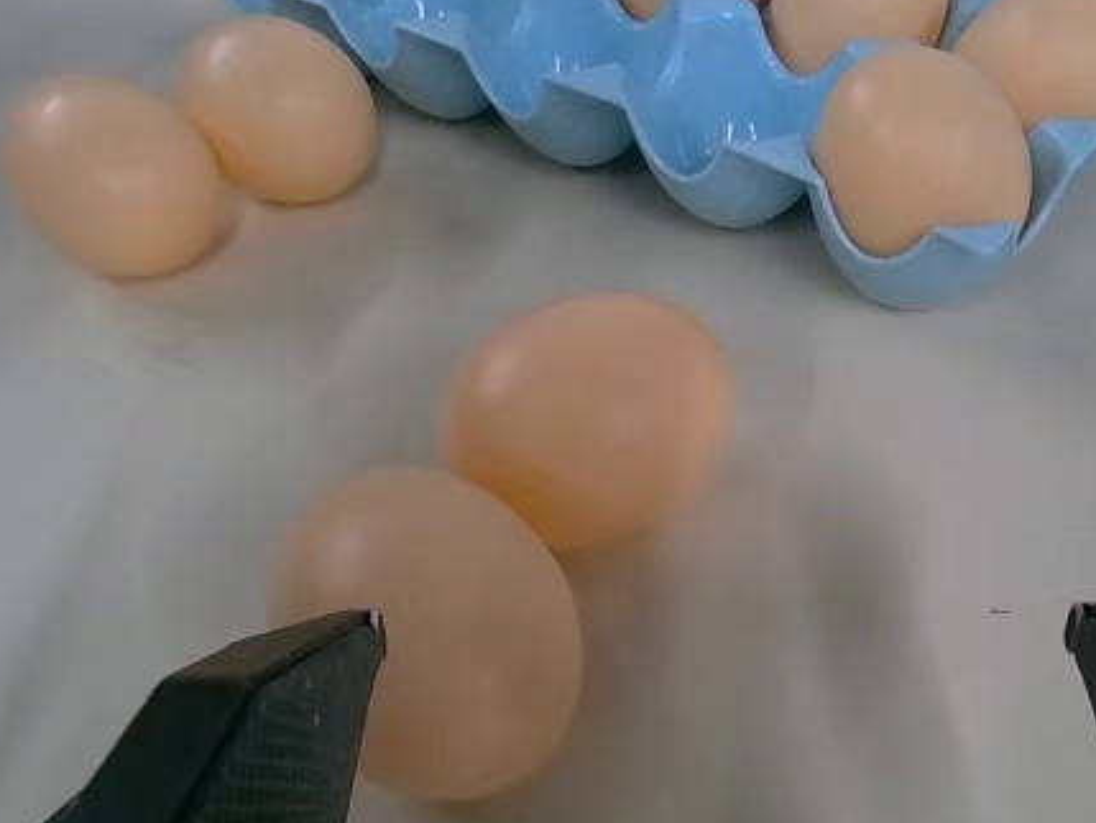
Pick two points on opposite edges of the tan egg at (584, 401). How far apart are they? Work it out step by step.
Actual span: about 4.2 cm
Edge pixels: (497, 333), (696, 489)
Apparent span = sqrt((696 - 497)^2 + (489 - 333)^2) = 253 px
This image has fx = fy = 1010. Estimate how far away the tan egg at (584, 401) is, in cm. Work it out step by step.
Distance = focal length * actual span / apparent span = 1010 * 4.2 / 253 = 16.8 cm
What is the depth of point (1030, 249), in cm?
24.1
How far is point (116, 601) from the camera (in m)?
0.172
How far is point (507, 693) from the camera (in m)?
0.130
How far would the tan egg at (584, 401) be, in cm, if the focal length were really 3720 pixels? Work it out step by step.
Distance = focal length * actual span / apparent span = 3720 * 4.2 / 253 = 61.8 cm
